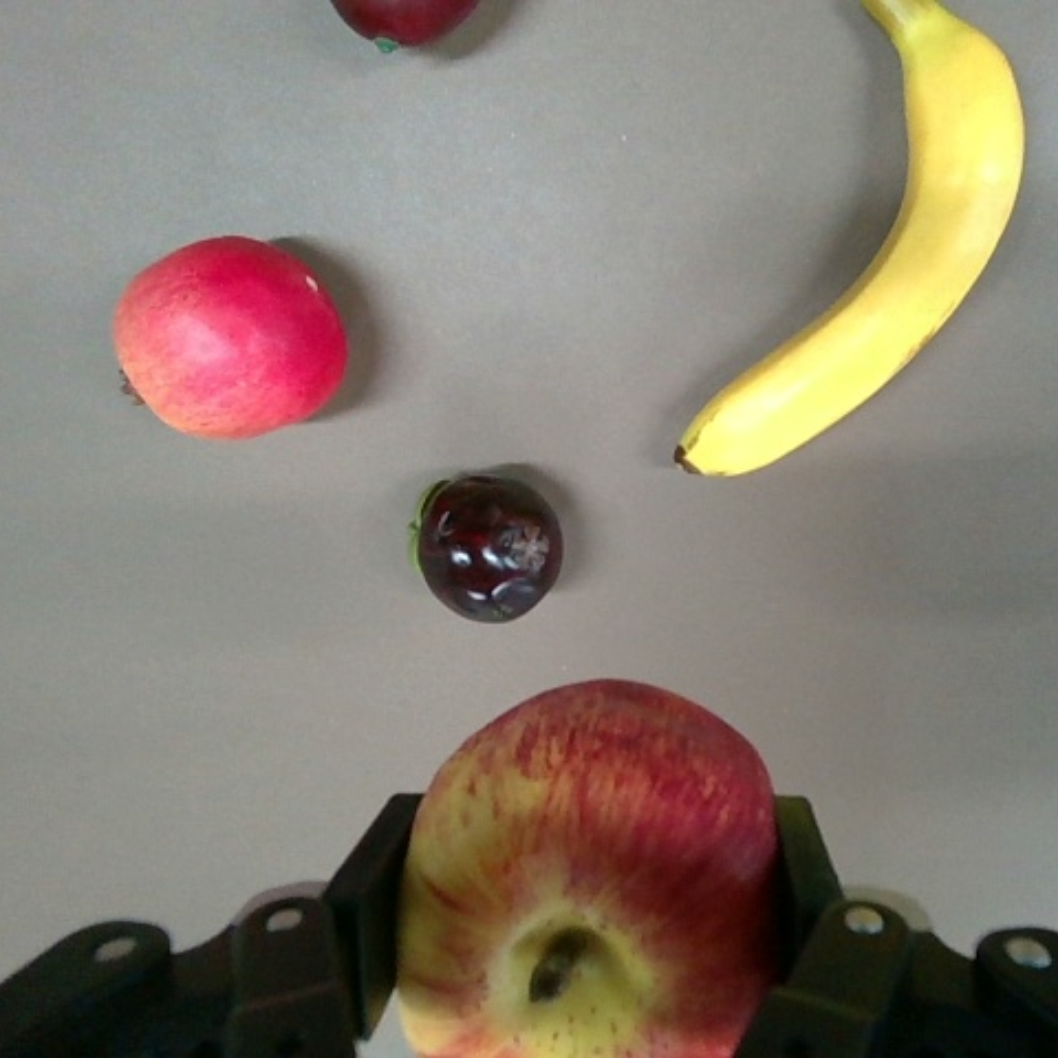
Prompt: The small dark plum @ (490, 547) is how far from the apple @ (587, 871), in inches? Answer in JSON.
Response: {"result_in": 9.0}

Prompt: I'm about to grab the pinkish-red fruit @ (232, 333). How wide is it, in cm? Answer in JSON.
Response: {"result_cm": 7.8}

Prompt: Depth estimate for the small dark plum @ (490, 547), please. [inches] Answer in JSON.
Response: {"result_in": 13.3}

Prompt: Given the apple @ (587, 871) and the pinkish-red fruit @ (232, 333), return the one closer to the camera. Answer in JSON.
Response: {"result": "apple"}

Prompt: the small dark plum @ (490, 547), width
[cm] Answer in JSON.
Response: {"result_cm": 5.9}

